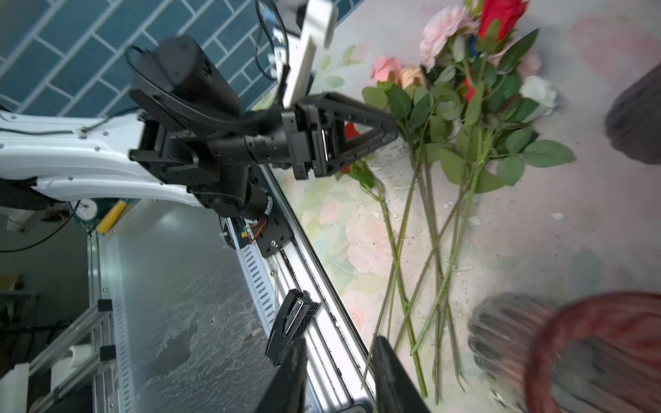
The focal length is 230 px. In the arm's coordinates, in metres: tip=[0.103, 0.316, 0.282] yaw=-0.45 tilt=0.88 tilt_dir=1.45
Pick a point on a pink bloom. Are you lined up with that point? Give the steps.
Pink bloom: at (384, 65)
Where the gripper would land if lowered vertically: (403, 318)
Gap right in the picture ≈ 0.014 m (measured parallel to the ground, though from here the point appears left of the landing spot)
Gap up in the picture ≈ 0.382 m
Picture right, in the arm's axes = (cos(yaw), sin(yaw)) = (cos(-0.45), sin(-0.45)) = (0.900, -0.435)
Picture up, in the arm's axes = (-sin(yaw), cos(yaw)) = (0.435, 0.900)
Move = gap right × picture right + gap up × picture up = 0.014 × (0.900, -0.435) + 0.382 × (0.435, 0.900) = (0.179, 0.338) m
New position = tip + move = (0.103, 0.316) + (0.179, 0.338) = (0.282, 0.654) m
Distance to move = √(0.179² + 0.338²) = 0.382 m
Lined up (within 0.02 m)? 0.382 ≥ 0.02, so no
